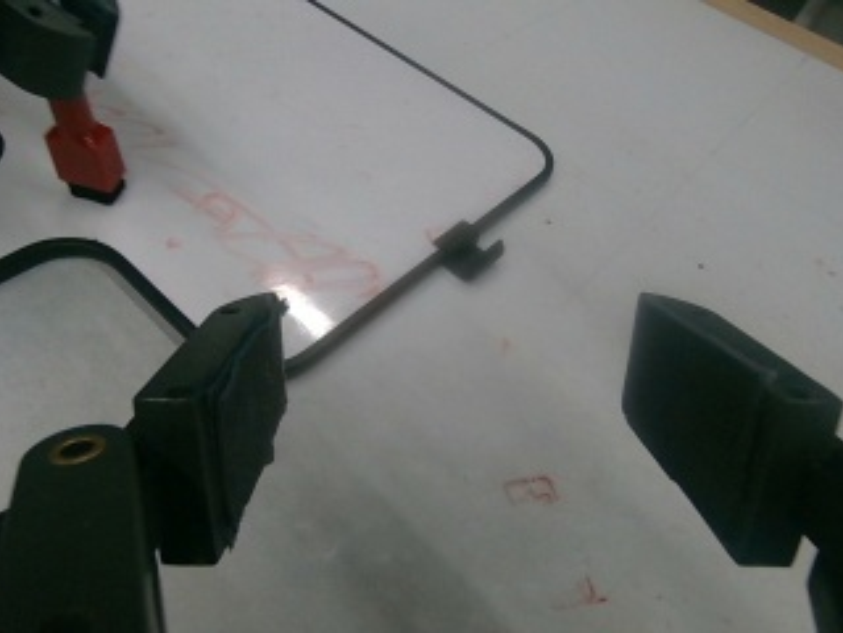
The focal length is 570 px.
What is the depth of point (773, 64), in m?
0.33
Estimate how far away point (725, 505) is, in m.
0.08
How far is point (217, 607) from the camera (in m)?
0.12
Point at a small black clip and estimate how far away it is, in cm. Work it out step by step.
Position in the image: (467, 257)
Opposite edges: (447, 229), (486, 268)
Apparent size = √((486 − 447)² + (268 − 229)²) = 55 px
Physical size ≈ 1.9 cm
Distance = focal length × physical size ÷ apparent size = 570 × 1.9 ÷ 55 = 19.7 cm
